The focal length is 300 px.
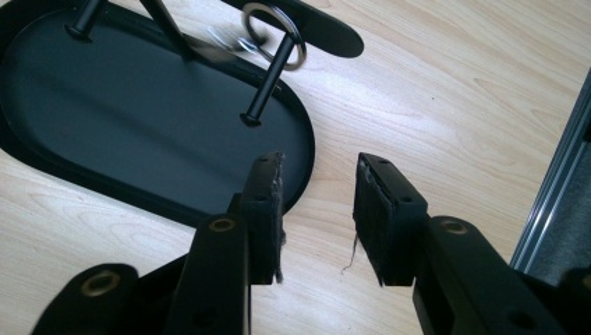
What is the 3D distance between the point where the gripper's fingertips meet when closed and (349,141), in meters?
0.20

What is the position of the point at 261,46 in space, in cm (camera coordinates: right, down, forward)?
(-3.3, -11.8, 29.6)

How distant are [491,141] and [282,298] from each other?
277mm

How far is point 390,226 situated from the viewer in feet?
0.25

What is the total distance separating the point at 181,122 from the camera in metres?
0.29

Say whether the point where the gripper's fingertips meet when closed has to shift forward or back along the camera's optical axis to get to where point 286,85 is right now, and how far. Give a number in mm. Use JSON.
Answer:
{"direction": "forward", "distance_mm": 168}

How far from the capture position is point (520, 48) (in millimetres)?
327

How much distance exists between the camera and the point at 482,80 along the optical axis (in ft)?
1.06

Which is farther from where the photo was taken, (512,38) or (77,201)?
(512,38)

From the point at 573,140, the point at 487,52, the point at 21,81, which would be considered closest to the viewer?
the point at 21,81

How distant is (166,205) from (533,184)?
38.9 cm

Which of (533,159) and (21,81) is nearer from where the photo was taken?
(21,81)

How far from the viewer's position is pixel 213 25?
29.1 cm

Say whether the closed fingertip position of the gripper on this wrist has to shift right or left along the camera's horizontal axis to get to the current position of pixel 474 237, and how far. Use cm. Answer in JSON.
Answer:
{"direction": "right", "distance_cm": 3.1}

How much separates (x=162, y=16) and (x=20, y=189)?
214mm

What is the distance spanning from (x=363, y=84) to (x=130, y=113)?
228 mm

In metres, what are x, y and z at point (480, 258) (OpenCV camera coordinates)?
(0.037, 0.018, 0.060)

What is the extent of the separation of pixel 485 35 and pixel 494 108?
78 mm

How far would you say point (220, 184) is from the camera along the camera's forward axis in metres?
0.29

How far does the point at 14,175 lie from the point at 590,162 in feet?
4.63

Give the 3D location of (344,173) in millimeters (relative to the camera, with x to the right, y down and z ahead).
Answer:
(51, 7, 309)

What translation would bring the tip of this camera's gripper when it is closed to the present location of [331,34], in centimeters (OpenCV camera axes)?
(0.5, -5.8, 0.4)

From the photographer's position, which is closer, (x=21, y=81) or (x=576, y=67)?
(x=21, y=81)

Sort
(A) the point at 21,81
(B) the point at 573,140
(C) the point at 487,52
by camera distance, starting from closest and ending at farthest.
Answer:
(A) the point at 21,81, (C) the point at 487,52, (B) the point at 573,140

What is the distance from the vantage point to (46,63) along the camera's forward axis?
0.27 meters

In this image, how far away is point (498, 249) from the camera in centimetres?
33.1

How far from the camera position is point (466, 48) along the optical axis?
0.32 metres
